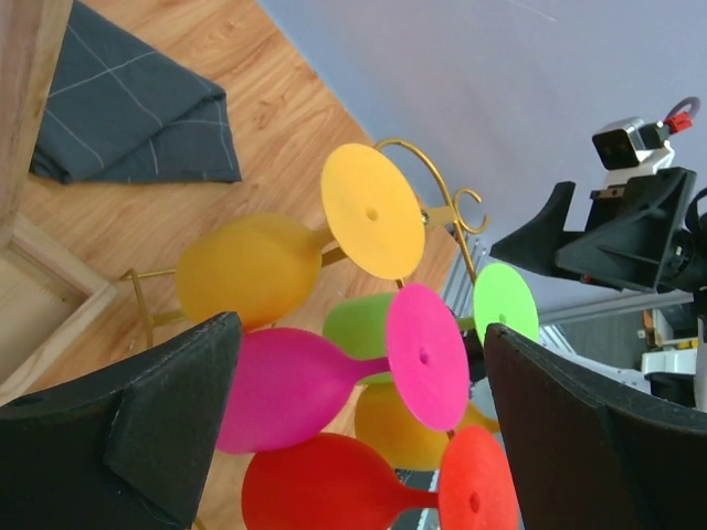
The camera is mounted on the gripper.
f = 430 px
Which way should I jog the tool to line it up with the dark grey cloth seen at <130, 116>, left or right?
left
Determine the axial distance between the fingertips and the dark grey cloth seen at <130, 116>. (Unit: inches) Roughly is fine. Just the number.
13
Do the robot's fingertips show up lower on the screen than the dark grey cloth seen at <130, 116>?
yes
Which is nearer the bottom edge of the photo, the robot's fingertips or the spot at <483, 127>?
the robot's fingertips
